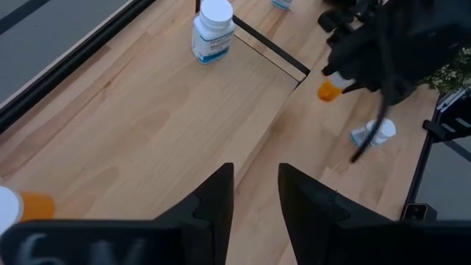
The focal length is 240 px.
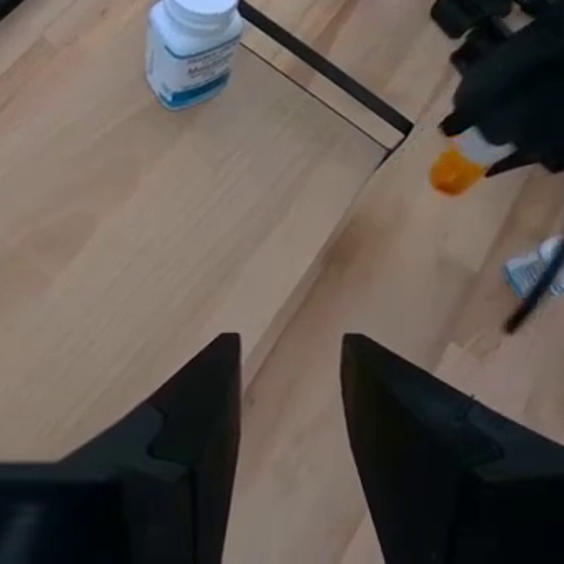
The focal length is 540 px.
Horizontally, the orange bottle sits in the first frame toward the right.
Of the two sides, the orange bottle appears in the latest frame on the right.
